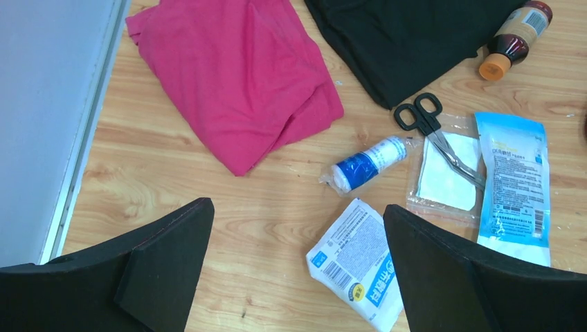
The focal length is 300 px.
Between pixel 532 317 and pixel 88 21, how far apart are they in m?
0.49

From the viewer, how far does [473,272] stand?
2.86 inches

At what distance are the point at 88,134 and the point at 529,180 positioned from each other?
20.62 inches

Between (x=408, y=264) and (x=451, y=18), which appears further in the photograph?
(x=451, y=18)

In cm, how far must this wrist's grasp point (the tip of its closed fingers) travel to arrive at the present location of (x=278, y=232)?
19.7

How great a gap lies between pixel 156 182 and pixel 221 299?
0.503 feet

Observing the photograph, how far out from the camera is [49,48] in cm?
32.9

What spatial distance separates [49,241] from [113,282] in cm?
36.6

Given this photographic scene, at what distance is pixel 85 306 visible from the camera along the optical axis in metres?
0.06

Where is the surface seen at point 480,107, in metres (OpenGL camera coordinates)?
(0.227, 0.077, -0.369)

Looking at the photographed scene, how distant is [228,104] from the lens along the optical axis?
1.113 feet

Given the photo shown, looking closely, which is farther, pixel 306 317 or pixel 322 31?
pixel 322 31

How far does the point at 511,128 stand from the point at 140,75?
0.46 meters

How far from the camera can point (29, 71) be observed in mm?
313

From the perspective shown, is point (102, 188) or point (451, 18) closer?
point (102, 188)

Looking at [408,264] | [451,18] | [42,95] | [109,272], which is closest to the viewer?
[109,272]

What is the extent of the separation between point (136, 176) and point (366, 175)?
0.27 meters

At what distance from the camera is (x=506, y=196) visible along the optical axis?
322 millimetres

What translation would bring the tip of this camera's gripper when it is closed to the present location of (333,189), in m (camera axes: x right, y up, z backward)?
(0.041, -0.005, -0.199)

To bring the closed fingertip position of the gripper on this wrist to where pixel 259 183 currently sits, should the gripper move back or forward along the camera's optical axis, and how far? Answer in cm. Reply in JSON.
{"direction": "forward", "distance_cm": 19.9}

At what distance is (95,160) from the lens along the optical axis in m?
0.35

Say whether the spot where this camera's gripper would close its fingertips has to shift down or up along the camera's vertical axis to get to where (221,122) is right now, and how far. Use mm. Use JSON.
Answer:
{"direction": "up", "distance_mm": 70}

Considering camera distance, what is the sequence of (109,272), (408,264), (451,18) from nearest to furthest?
(109,272) < (408,264) < (451,18)

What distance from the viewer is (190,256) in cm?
11.9

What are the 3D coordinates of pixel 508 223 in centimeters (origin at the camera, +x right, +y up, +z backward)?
(22.5, -5.8, -31.7)

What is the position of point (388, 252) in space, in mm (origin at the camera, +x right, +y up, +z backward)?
(95, -87, -314)

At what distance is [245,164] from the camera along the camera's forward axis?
0.33 metres
